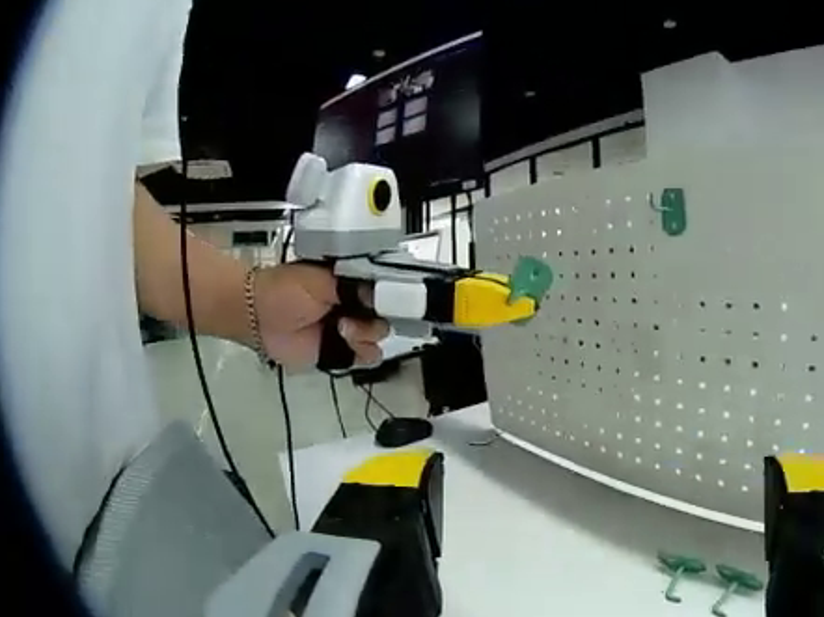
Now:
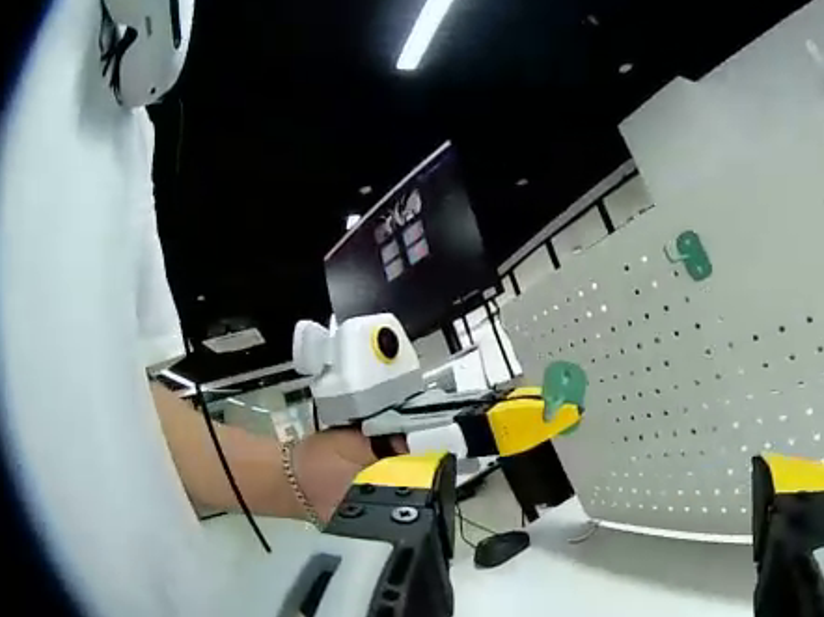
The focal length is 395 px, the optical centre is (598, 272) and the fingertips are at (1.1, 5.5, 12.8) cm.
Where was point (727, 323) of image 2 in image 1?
[682, 282]
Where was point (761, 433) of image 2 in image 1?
[678, 393]
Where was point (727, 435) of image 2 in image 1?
[647, 385]
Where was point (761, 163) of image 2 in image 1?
[765, 154]
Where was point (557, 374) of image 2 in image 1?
[527, 269]
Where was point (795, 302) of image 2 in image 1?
[749, 286]
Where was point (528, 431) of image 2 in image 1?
[486, 310]
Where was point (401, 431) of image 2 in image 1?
[371, 278]
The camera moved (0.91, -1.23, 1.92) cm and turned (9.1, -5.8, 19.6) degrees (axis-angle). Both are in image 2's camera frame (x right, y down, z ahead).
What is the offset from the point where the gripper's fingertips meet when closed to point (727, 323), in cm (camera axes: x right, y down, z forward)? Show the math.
Match in image 1: (682, 282)
Lens distortion: too large to triangulate
Depth by eye: about 32.9 cm
Right of the camera: about 11.3 cm
Down from the camera: about 4.4 cm
From the fingertips = (right, down, depth) - fingertips = (11.3, 4.4, 32.9) - (1.1, 5.5, 12.8) = (10.2, -1.1, 20.1) cm
Is that point where the fingertips would close? no
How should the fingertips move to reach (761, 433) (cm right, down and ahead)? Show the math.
Match in image 1: (678, 393)
Lens distortion: too large to triangulate
Depth by eye: about 31.8 cm
Right of the camera: about 14.9 cm
Down from the camera: about 14.7 cm
From the fingertips = (right, down, depth) - fingertips = (14.9, 14.7, 31.8) - (1.1, 5.5, 12.8) = (13.8, 9.2, 19.0) cm
Is that point where the fingertips would close? no
